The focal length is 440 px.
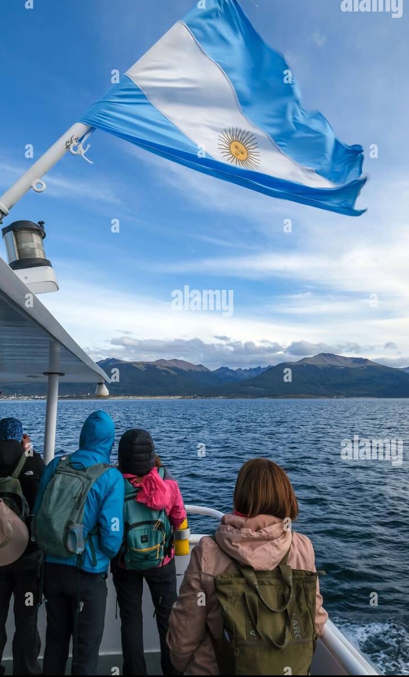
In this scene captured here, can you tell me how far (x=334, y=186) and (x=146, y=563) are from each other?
5.69 meters

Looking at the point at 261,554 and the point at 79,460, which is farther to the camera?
the point at 79,460

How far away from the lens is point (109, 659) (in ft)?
15.7

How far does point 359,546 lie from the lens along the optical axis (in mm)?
13815

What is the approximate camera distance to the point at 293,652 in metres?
2.16

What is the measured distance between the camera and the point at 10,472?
143 inches

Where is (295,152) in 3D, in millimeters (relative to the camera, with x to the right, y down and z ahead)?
(1365, -2793, 6491)

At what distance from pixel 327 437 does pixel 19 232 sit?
174ft

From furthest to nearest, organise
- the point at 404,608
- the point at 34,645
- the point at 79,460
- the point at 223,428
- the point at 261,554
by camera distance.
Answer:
the point at 223,428 → the point at 404,608 → the point at 34,645 → the point at 79,460 → the point at 261,554

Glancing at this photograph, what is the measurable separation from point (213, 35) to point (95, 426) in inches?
223

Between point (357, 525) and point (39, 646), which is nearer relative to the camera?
point (39, 646)

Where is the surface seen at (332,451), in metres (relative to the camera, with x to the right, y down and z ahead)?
(11.78, 10.36, 40.61)

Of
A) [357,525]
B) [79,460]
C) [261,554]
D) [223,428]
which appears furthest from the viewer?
[223,428]

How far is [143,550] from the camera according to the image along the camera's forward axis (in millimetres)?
3535

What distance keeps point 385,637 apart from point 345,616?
0.88m

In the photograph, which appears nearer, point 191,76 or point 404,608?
point 191,76

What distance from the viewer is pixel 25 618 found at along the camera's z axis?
3.77 meters

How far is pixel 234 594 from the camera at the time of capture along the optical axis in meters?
2.09

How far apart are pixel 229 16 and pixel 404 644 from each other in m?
11.1

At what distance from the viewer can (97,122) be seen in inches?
192

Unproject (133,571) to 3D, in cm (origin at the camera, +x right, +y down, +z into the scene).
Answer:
(-59, 193, 366)

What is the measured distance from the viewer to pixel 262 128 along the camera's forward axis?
631 centimetres

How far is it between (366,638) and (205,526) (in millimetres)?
7130
